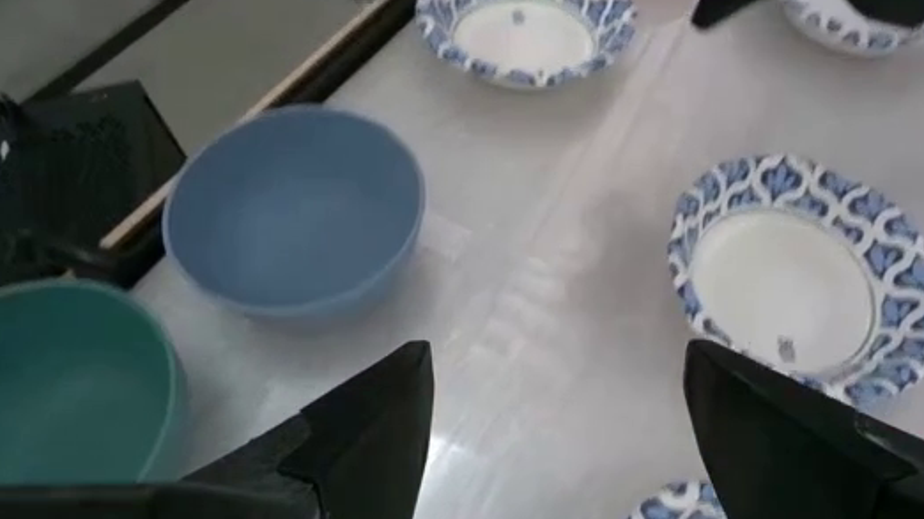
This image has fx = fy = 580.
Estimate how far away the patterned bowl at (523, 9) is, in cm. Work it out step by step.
Real size: about 18.8 cm
Edges: (416, 16), (634, 16)
Apparent size = 634 - 416 = 218 px
Distance from the camera = focal length * real size / apparent size = 580 * 18.8 / 218 = 50.0 cm
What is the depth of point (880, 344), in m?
0.387
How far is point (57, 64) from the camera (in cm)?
154.7
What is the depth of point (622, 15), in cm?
50.3
